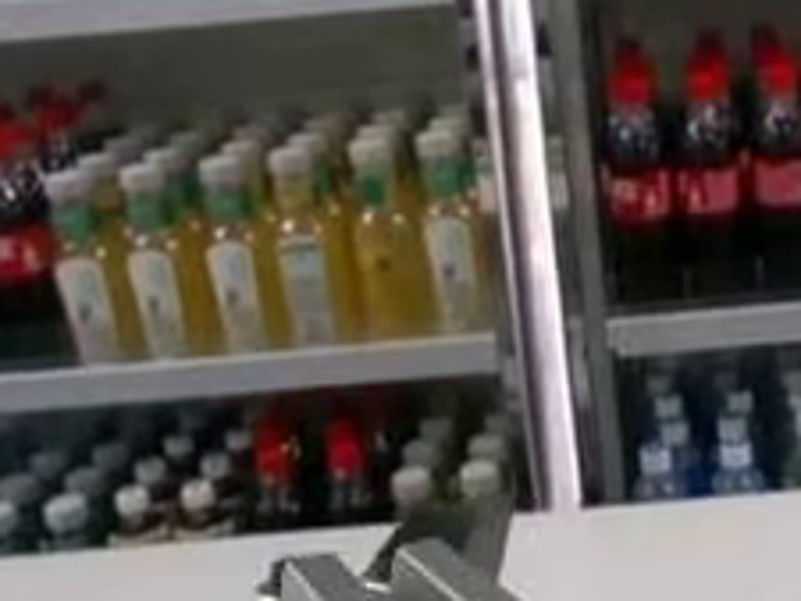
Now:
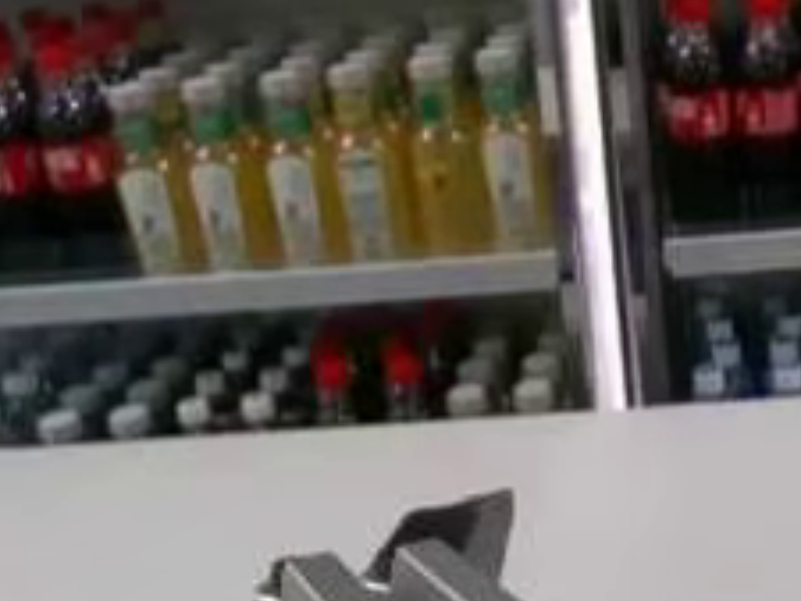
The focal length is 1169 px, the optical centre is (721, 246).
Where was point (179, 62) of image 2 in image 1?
[119, 148]
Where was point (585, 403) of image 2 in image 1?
[534, 482]
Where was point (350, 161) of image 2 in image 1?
[291, 246]
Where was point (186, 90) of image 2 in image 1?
[125, 177]
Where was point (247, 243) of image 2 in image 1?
[186, 330]
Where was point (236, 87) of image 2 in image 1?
[176, 172]
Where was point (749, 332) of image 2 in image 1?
[698, 409]
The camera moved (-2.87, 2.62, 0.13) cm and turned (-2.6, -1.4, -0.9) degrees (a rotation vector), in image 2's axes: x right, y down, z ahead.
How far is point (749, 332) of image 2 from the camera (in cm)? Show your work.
Match in image 1: (698, 409)
Lens distortion: small
Without the rotation = (698, 409) rotated by (2.6, 1.4, 0.9) degrees = (724, 355)
Parallax in x = 724 − 749 = -25 px
Pixels from centre = 724 − 721 = 3 px
Depth = (focal length × move right − pixels from centre × move ahead) ÷ parallax = (1169 × (-2.87) − 3 × 0.13) ÷ (-25) = (-3355.03 − 0.39) ÷ (-25) = -3355.42 ÷ (-25) = 134.2 cm
